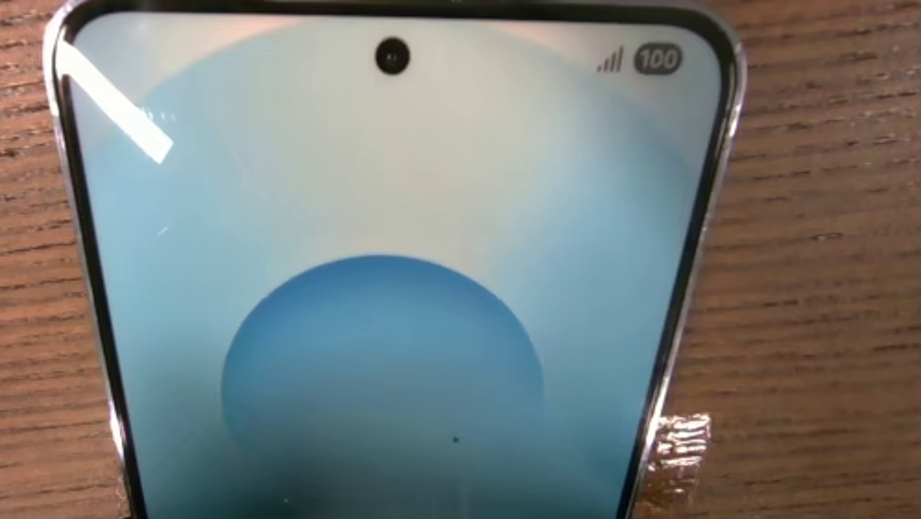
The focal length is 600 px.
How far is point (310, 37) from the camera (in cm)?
6.1
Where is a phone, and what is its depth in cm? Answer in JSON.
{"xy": [392, 185], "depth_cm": 6.5}
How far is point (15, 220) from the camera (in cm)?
7.6
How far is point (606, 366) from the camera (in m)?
0.074
